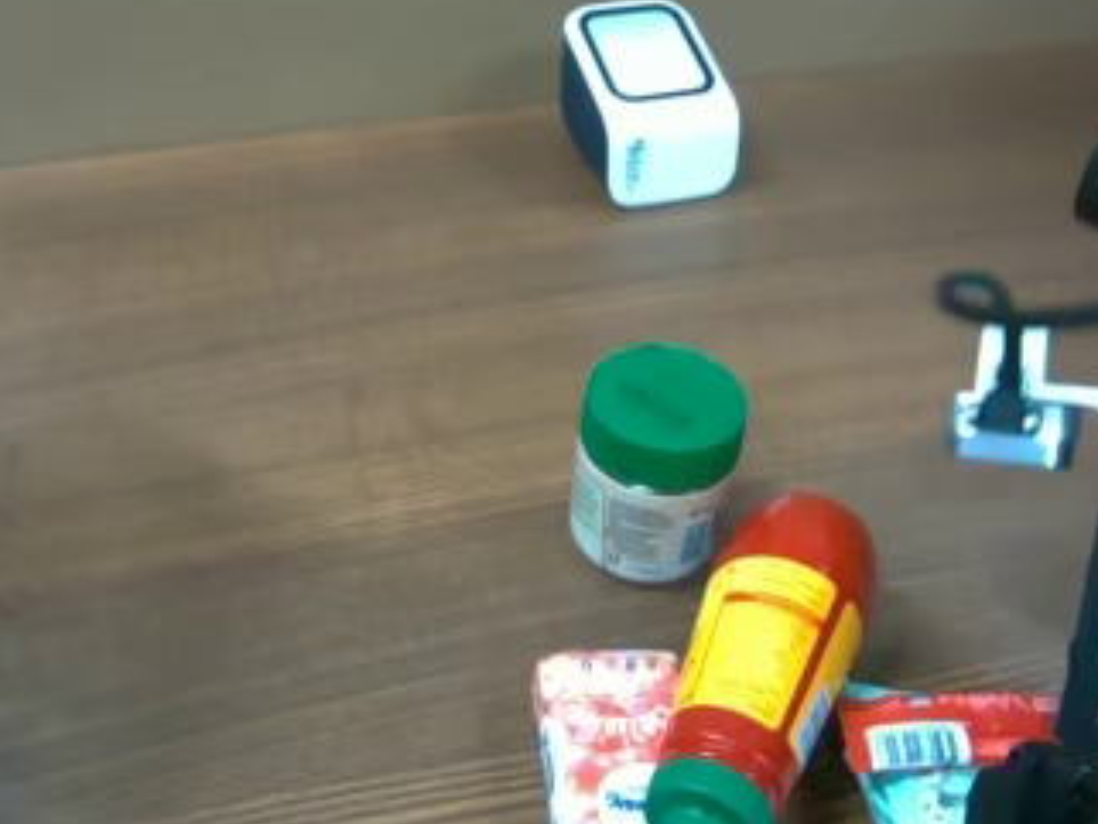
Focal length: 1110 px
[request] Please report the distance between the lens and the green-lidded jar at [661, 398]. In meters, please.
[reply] Depth: 0.448 meters.
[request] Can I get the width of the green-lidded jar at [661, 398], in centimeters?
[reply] That'd be about 6.1 centimeters.
